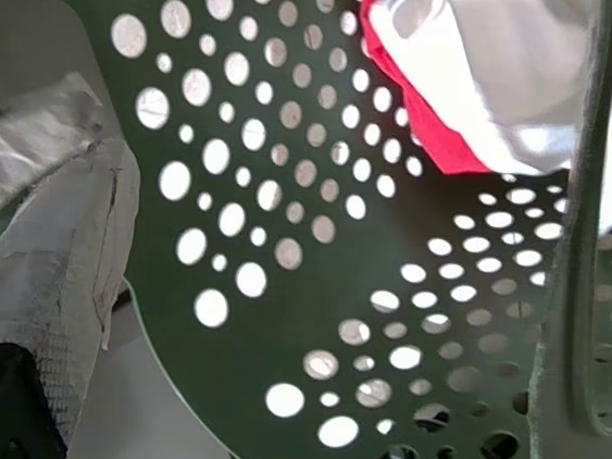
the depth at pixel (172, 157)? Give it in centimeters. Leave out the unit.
27.2
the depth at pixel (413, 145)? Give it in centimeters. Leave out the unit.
43.0
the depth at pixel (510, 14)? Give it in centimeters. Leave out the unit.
31.6
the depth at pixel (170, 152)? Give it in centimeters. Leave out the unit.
27.1
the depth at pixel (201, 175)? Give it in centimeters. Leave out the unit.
28.6
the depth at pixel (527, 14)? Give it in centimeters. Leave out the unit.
31.2
